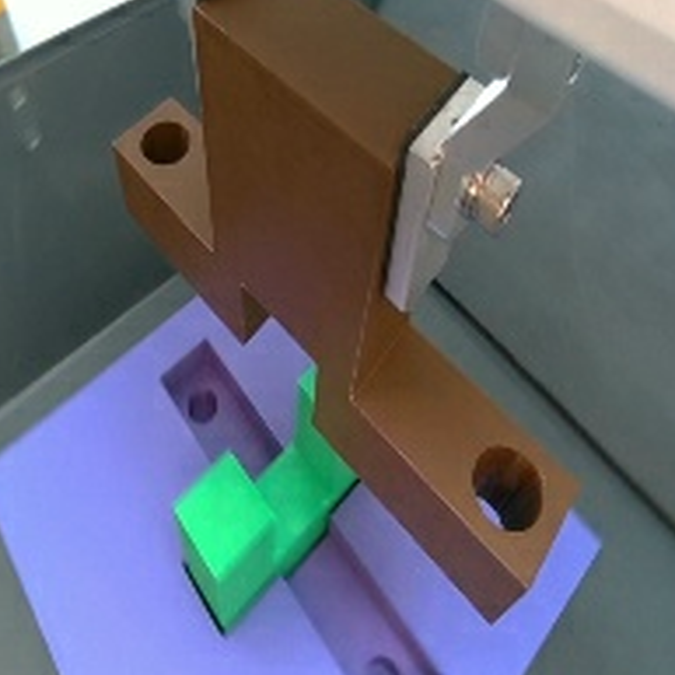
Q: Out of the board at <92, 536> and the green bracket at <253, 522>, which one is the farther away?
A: Of the board at <92, 536> and the green bracket at <253, 522>, the one farther from the camera is the board.
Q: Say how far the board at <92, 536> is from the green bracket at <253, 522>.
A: In the real scene, the board at <92, 536> and the green bracket at <253, 522> are separated by 98 millimeters, point to point.
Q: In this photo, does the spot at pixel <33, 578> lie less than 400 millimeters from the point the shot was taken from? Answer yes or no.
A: yes
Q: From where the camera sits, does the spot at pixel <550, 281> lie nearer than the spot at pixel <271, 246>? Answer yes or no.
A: no
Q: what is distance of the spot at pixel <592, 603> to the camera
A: The spot at pixel <592, 603> lies at roughly 336 millimeters from the camera.
